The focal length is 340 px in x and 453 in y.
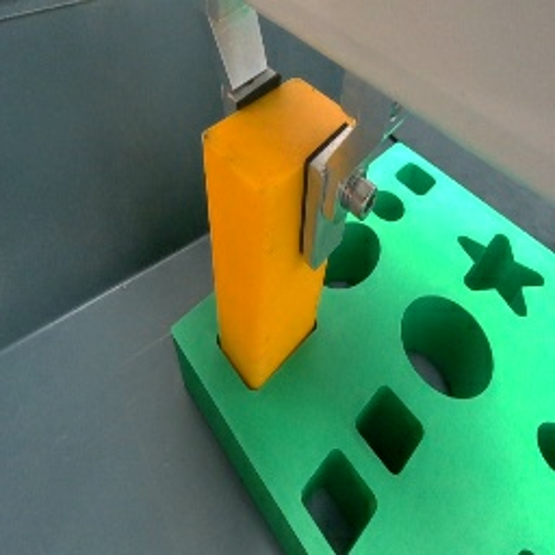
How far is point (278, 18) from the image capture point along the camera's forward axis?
0.091m

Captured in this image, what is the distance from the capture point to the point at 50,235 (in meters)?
0.230

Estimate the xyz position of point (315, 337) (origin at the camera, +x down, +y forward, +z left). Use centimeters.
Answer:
(2.6, 20.0, -2.6)

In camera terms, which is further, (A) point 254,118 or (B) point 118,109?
(B) point 118,109

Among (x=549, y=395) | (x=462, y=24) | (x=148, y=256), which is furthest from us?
(x=148, y=256)

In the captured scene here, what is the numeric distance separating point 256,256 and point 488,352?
0.518 ft

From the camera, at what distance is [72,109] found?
0.701 ft

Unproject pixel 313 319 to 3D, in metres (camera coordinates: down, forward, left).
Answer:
(0.018, 0.194, -0.024)

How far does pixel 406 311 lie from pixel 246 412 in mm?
112

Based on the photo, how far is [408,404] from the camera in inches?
7.06

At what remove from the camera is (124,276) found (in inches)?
10.64

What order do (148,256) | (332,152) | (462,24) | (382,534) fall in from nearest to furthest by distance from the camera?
1. (462,24)
2. (332,152)
3. (382,534)
4. (148,256)

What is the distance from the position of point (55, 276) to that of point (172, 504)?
0.147m

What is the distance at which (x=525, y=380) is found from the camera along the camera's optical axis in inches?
7.42

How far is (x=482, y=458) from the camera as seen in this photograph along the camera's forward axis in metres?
0.167

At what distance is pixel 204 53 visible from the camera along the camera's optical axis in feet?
0.816

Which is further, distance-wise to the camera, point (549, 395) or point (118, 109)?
point (118, 109)

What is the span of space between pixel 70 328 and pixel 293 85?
0.212 meters

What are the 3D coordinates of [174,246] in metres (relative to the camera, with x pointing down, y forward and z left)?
(-0.020, 0.286, 0.082)

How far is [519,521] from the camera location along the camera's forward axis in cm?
15.3

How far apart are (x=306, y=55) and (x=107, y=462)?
283 millimetres

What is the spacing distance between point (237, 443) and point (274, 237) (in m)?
0.092

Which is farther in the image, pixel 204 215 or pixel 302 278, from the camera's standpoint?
pixel 204 215
